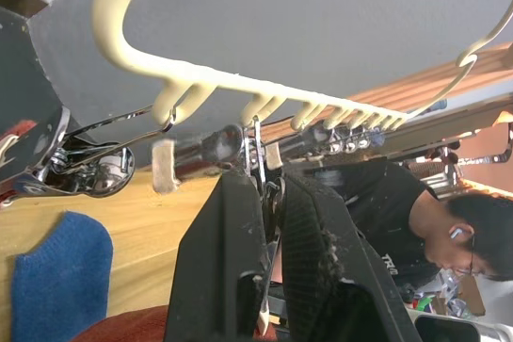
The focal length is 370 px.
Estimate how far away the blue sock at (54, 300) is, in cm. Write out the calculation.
Real size ~ 8.2 cm
Opposite edges: (11, 296), (106, 306)
Size in the image = sqrt((106 - 11)**2 + (306 - 296)**2) = 96 px
Depth = focal length * real size / size in the image = 370 * 8.2 / 96 = 31.6 cm
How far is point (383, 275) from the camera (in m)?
0.066
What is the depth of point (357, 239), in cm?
7.0
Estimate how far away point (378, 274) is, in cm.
6.5
